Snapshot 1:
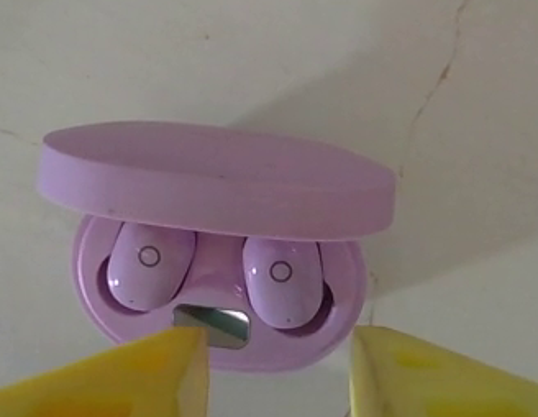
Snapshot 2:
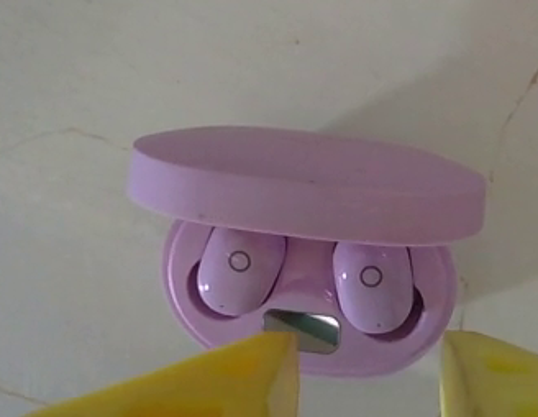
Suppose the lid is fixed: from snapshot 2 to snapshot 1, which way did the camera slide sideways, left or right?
Right
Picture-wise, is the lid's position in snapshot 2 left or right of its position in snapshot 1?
Right
